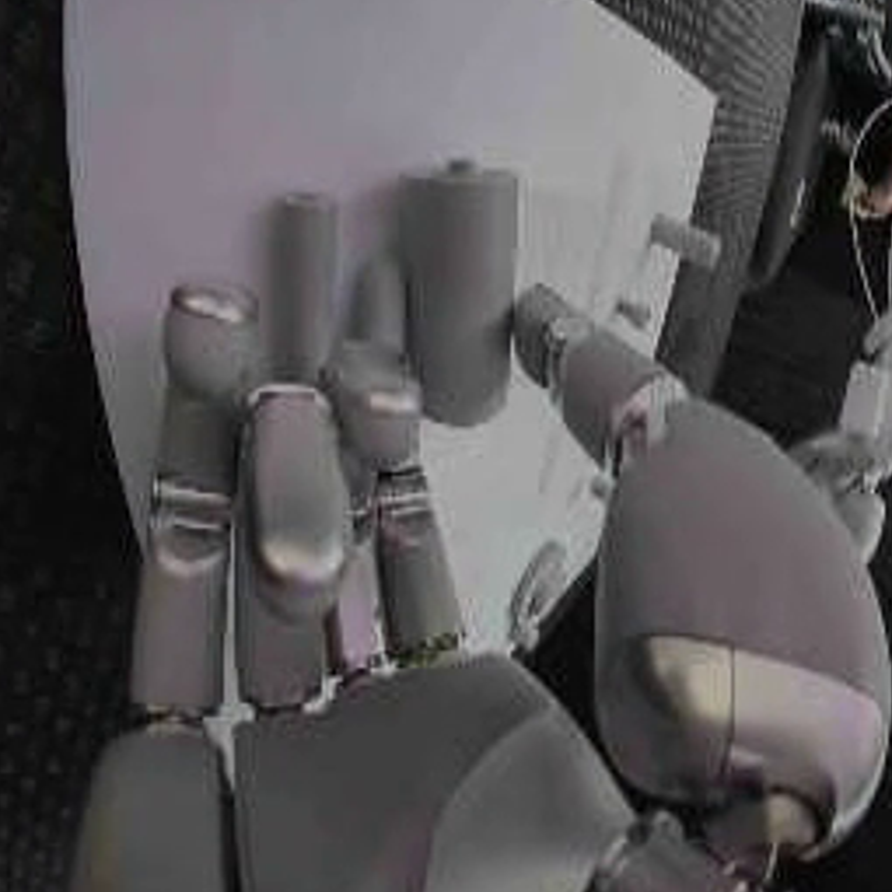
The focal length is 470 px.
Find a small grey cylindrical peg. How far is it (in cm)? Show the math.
Location: (456, 281)
Opposite edges: (407, 293), (515, 293)
Span in the image = 515 − 407 = 108 px
Physical span ≈ 3.2 cm
Distance from the camera = focal length × physical span / span in the image = 470 × 3.2 / 108 = 13.9 cm
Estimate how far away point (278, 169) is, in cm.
10.6
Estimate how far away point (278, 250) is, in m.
0.114
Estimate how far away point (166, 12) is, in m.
0.073
